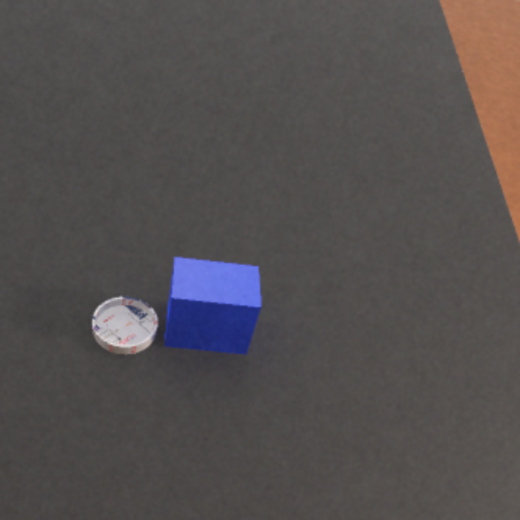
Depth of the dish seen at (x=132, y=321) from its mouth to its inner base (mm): 8 millimetres
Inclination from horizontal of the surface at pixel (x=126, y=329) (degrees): 0°
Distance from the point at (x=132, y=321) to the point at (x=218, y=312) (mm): 80 millimetres
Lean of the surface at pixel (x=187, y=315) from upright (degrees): 0°
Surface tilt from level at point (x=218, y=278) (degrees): 0°
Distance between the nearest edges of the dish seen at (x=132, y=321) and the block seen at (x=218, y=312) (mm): 7 millimetres
